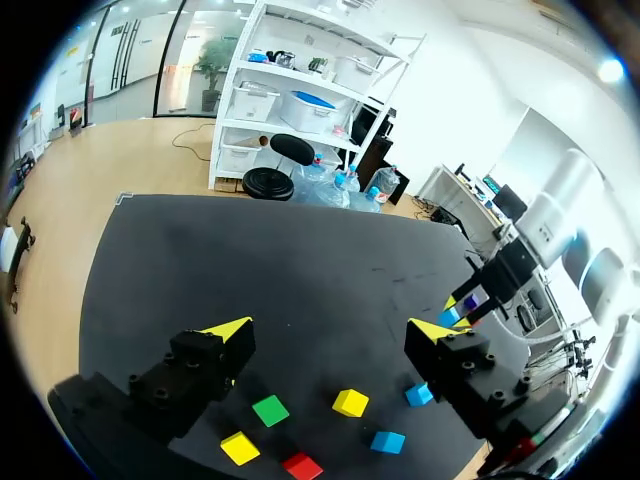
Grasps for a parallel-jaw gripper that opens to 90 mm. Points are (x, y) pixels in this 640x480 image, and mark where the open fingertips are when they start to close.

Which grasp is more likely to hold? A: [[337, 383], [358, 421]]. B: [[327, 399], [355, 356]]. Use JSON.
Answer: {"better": "A", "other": "slips"}

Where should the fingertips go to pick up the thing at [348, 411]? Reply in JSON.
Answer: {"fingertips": [[344, 384], [348, 422]]}

